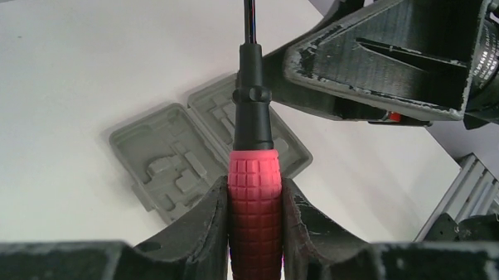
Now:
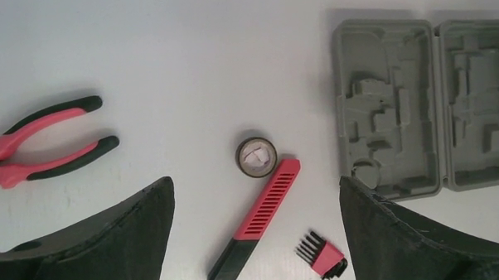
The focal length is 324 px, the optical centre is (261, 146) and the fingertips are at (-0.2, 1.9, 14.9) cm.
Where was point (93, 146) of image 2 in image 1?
out of view
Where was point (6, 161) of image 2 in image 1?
out of view
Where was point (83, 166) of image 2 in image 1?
out of view
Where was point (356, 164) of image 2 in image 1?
[184, 223]
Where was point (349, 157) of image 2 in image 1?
[173, 221]
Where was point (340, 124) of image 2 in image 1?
[151, 203]
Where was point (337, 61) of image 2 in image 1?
[123, 163]
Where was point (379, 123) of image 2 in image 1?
[182, 185]
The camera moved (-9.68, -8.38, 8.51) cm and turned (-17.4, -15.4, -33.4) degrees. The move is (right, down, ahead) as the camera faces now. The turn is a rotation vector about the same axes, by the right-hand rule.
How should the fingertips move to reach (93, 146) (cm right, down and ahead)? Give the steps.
Same point in image 1: out of view, so can't triangulate
Estimated depth ~ 29.1 cm
Right of the camera = (x - centre x) * depth / focal length = (93 - 261) * 29.1 / 324 = -15.1 cm
Down from the camera = (y - centre y) * depth / focal length = (146 - 146) * 29.1 / 324 = 0.0 cm
Offset = (right, down, depth) - fingertips = (-15.1, 0.0, 29.1) - (-0.2, 1.9, 14.9) = (-14.9, -1.9, 14.2) cm
Between the fingers? no
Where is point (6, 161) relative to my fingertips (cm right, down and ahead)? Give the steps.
Same point in image 1: out of view, so can't triangulate
Estimated depth ~ 28.4 cm
Right of the camera ~ -22.7 cm
Down from the camera ~ 1.3 cm
Offset = (right, down, depth) - fingertips = (-22.7, 1.3, 28.4) - (-0.2, 1.9, 14.9) = (-22.5, -0.6, 13.5) cm
Between the fingers? no
